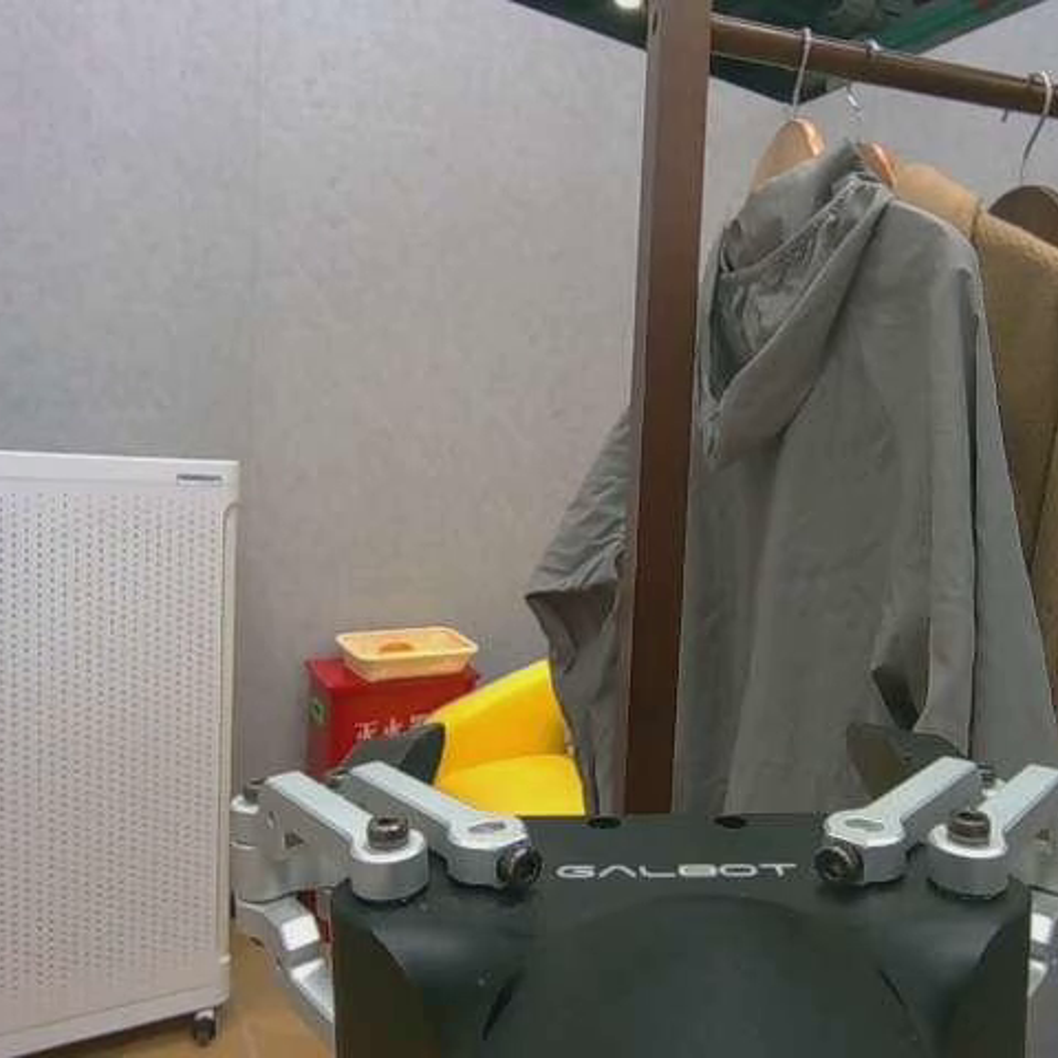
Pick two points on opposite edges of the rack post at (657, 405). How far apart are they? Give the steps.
True size ~ 3.8 cm
Opposite edges: (632, 404), (691, 407)
Size in the image = sqrt((691 - 632)**2 + (407 - 404)**2) = 59 px
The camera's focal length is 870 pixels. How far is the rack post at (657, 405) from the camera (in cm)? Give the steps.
Distance from the camera = focal length * true size / size in the image = 870 * 3.8 / 59 = 56.0 cm
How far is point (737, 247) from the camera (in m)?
0.568
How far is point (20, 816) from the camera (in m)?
1.308
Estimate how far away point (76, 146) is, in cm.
165.1
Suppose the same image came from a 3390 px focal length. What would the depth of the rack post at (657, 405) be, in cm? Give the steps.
Distance from the camera = focal length * true size / size in the image = 3390 * 3.8 / 59 = 218.3 cm
